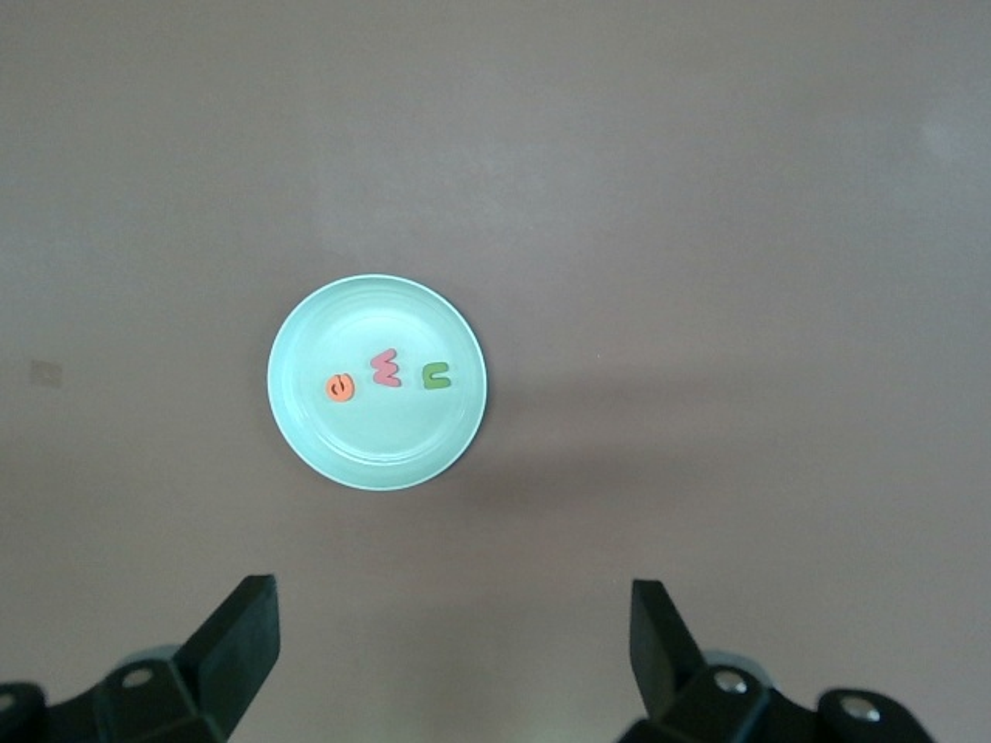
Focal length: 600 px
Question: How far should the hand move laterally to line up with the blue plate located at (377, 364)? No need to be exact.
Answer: left by 99 mm

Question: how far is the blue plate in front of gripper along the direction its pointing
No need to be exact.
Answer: 399 mm

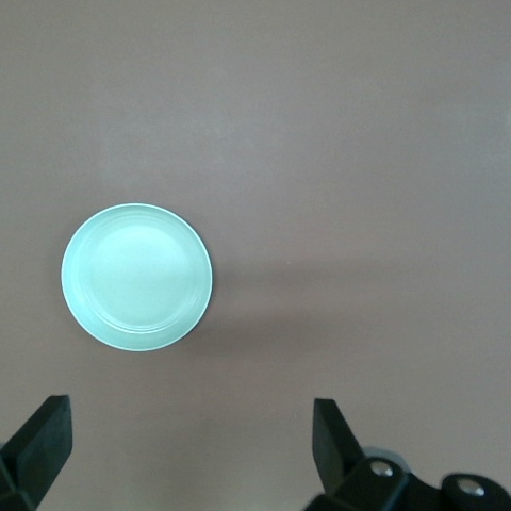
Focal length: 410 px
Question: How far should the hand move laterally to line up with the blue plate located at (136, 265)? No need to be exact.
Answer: left by 103 mm

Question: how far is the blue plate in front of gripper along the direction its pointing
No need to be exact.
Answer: 400 mm

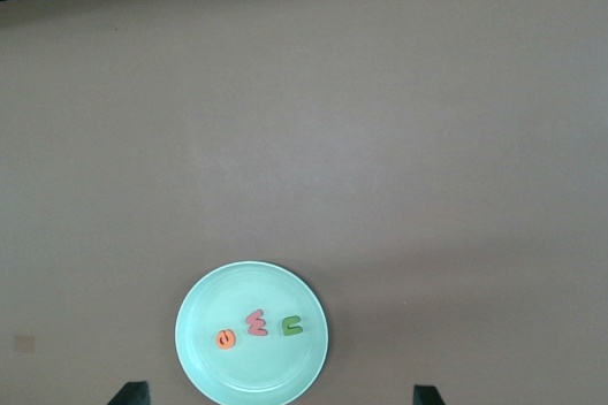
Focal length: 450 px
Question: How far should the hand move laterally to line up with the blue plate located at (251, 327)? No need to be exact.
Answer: left by 69 mm

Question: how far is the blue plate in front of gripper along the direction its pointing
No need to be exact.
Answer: 418 mm

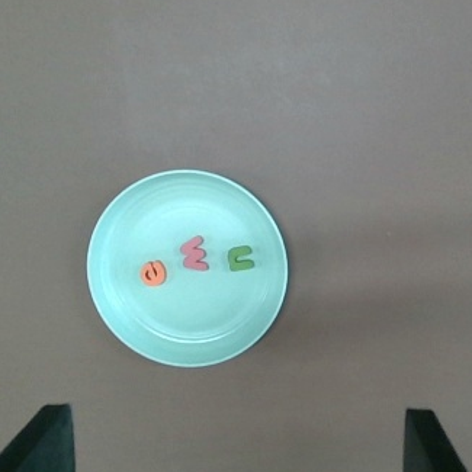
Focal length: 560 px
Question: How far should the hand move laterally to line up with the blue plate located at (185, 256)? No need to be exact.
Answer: left by 83 mm

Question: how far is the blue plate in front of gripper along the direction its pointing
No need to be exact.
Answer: 408 mm

